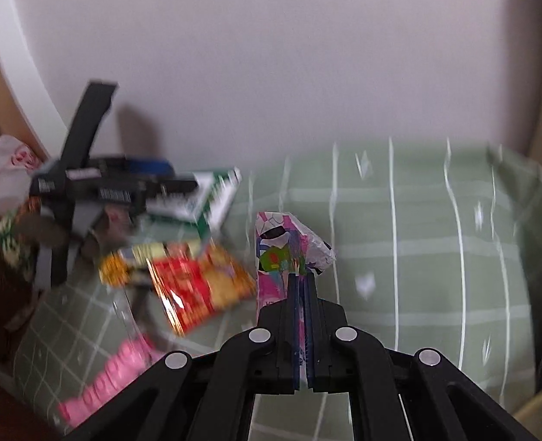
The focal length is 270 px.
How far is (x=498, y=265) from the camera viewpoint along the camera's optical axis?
0.463 feet

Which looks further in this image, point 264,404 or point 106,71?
point 106,71

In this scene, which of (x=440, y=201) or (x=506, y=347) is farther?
(x=440, y=201)

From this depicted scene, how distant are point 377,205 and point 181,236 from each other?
216 millimetres

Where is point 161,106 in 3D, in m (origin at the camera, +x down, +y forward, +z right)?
(-0.134, 0.281, -0.134)

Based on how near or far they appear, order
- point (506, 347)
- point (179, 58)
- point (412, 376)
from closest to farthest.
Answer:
point (412, 376) → point (506, 347) → point (179, 58)

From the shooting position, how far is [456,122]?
0.191 m

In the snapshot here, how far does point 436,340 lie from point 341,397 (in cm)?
7.6

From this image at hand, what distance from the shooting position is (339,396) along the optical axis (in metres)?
0.154

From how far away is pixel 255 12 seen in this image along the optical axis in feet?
0.585

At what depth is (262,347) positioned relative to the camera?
7.4cm

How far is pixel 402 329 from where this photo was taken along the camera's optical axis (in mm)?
159

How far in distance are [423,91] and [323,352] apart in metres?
0.221

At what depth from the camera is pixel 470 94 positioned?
167 mm

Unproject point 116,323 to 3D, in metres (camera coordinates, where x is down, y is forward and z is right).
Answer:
(0.109, 0.240, -0.168)

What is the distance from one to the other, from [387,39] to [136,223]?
363 millimetres

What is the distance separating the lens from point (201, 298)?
204 mm

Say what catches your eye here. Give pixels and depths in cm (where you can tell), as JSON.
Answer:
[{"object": "crumpled pink printed wrapper", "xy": [280, 245]}, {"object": "carton", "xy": [215, 197], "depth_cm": 28.5}, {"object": "pink packet", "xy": [103, 384], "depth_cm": 17.2}, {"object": "cloth", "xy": [427, 271], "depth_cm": 16.0}]
